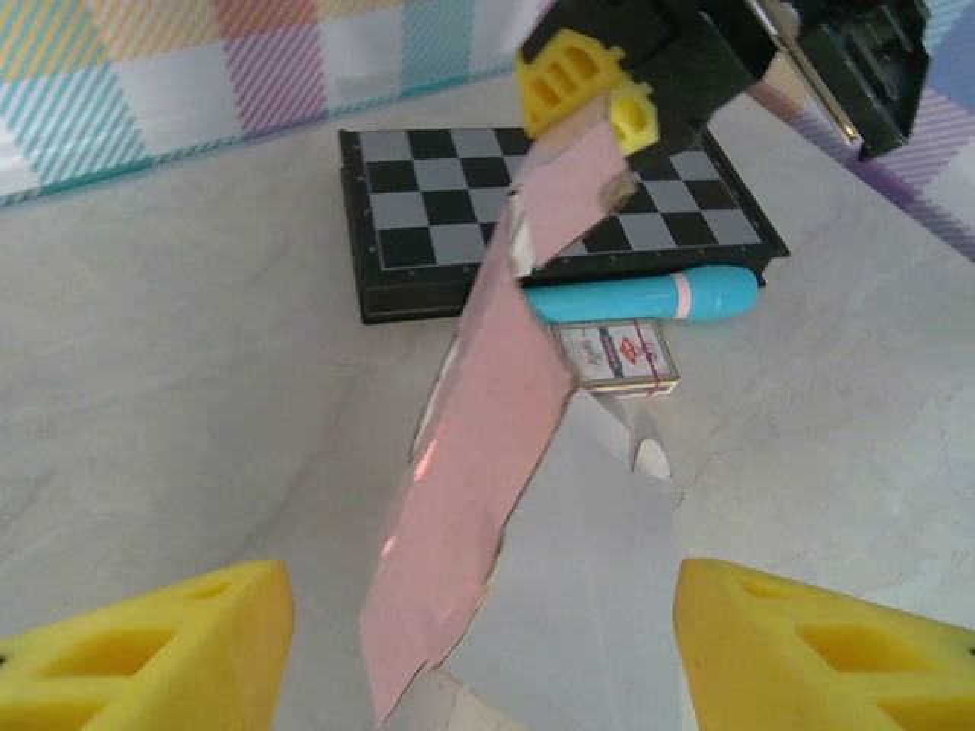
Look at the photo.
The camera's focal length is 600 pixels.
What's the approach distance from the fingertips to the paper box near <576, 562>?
21.0 centimeters in the pointing direction.
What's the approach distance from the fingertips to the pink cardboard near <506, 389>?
2.8 centimeters in the pointing direction.
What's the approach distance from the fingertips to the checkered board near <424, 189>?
43.0 centimeters in the pointing direction.
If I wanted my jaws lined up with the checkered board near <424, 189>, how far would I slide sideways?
Estimate: 4.4 centimeters to the left.
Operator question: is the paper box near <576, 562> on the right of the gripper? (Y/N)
Y.
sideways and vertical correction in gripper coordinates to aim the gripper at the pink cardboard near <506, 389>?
Go 0.4 centimeters to the right and 2.1 centimeters up.
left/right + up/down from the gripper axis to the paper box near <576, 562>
In the gripper's own frame, pointing the fingers straight at the paper box near <576, 562> calls for a shift of 6.0 centimeters to the right and 19.8 centimeters down.
